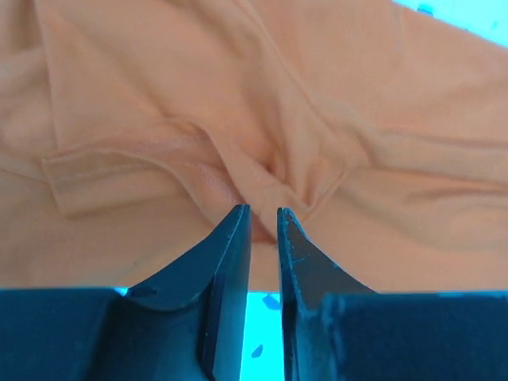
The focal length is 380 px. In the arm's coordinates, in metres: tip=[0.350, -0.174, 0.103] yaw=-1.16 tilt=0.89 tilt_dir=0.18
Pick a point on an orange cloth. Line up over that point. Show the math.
Orange cloth: at (165, 72)
Where the gripper would land: (234, 198)
Offset right in the picture ≈ -0.038 m
Offset up in the picture ≈ 0.069 m
Picture right, in the arm's axes = (cos(yaw), sin(yaw)) = (cos(-1.16), sin(-1.16)) = (0.399, -0.917)
Picture up, in the arm's axes = (-sin(yaw), cos(yaw)) = (0.917, 0.399)
Move = offset right × picture right + offset up × picture up = -0.038 × (0.399, -0.917) + 0.069 × (0.917, 0.399) = (0.048, 0.062) m
Goal = tip + move = (0.350, -0.174) + (0.048, 0.062) = (0.398, -0.112) m
Distance to move = √(0.048² + 0.062²) = 0.078 m
Lined up already (within 0.02 m)? 0.078 ≥ 0.02, so no
